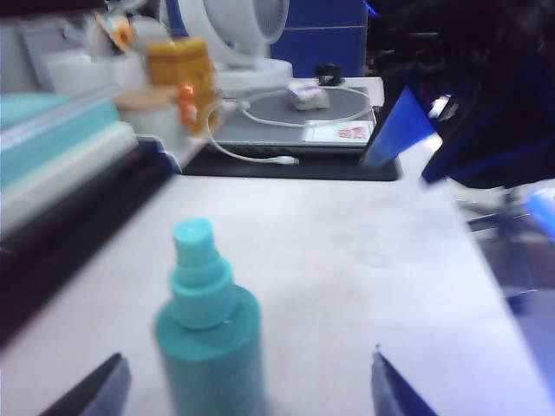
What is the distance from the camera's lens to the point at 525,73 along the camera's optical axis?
7.67 inches

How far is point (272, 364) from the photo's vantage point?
231 millimetres

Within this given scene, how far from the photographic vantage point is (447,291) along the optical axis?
28.3 cm

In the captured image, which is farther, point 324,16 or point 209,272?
point 324,16

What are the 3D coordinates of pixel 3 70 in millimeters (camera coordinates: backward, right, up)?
(-551, -394, 194)

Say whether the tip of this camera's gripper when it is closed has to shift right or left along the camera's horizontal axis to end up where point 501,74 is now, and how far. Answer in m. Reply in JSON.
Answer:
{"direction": "right", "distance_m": 0.120}

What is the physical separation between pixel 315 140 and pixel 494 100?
303mm

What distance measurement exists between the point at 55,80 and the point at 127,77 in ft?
0.377

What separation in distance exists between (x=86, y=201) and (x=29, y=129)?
0.234 ft

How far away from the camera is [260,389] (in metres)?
0.197

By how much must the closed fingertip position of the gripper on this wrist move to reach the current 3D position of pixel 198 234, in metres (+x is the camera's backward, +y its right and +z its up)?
(-0.055, -0.024, 0.028)

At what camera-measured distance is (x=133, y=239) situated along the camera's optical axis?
353 millimetres

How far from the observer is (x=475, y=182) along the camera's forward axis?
23.4cm

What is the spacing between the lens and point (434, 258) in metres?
0.318

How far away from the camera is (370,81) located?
902 millimetres

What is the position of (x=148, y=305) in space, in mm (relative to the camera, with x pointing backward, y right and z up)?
(-278, -96, -68)

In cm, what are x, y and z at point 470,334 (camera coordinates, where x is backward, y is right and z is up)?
(-24.8, 11.6, -7.9)

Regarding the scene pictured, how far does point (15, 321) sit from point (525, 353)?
31.8 centimetres

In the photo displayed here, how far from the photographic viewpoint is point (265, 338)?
0.249 metres

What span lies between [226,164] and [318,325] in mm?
287

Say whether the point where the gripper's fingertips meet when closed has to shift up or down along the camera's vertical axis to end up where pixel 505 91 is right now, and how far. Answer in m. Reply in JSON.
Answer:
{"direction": "up", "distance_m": 0.098}

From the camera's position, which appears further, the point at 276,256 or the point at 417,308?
the point at 276,256

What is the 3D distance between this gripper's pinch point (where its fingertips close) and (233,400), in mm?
93

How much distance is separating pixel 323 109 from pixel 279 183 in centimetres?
22.7

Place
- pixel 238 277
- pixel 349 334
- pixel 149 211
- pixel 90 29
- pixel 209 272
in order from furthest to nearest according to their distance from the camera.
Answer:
pixel 90 29 > pixel 149 211 > pixel 238 277 > pixel 349 334 > pixel 209 272

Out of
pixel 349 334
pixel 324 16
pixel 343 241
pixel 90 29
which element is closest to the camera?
pixel 349 334

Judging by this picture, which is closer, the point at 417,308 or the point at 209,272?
the point at 209,272
